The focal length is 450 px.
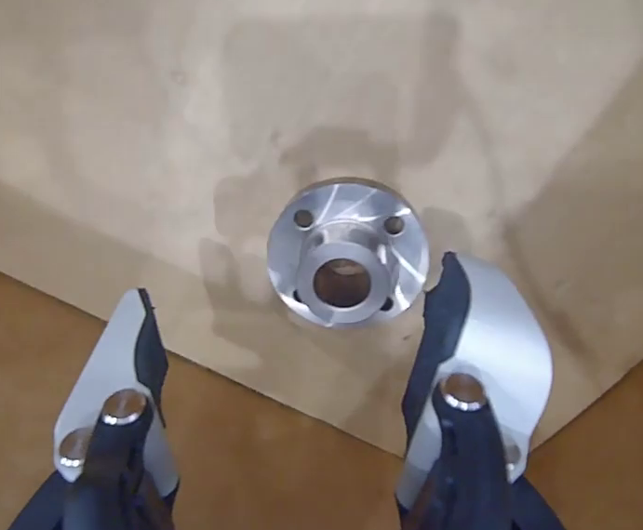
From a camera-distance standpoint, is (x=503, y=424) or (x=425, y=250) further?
(x=425, y=250)

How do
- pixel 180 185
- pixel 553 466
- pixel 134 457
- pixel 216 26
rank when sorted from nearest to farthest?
pixel 134 457 < pixel 216 26 < pixel 180 185 < pixel 553 466

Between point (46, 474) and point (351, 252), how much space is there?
120 mm

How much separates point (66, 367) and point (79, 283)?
3.7cm

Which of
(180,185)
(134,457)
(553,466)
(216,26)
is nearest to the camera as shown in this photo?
(134,457)

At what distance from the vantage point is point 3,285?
180 mm

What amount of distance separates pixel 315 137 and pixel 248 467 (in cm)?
12.5

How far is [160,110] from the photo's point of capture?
0.480 feet

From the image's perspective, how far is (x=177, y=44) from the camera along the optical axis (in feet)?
0.45

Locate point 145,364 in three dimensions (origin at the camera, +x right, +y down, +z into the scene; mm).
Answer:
(-42, 23, 100)

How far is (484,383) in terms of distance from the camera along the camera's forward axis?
0.08 m

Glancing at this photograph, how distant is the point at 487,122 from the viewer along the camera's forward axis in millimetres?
138

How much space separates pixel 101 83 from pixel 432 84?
0.11 m

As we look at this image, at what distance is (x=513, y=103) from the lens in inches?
5.32

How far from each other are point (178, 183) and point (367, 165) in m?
0.07

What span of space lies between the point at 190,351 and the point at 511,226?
0.14m

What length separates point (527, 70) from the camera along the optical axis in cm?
13.1

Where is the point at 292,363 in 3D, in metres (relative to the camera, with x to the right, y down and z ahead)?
(-0.014, 0.043, 0.189)

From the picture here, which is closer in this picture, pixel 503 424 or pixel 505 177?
pixel 503 424

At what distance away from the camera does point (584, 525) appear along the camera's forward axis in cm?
15.8

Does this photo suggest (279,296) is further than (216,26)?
Yes

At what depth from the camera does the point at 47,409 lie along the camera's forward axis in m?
0.15

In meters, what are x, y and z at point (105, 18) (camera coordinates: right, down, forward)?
(-0.067, -0.076, 0.135)
